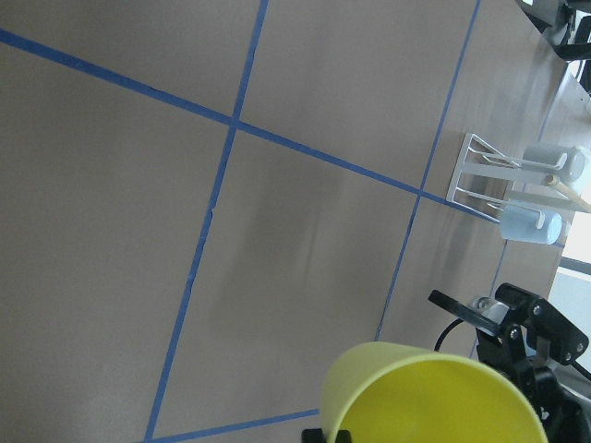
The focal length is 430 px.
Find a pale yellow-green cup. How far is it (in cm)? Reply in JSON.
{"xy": [389, 392], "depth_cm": 21.7}
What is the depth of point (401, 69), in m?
0.65
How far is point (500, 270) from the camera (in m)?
1.03
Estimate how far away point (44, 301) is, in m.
0.41
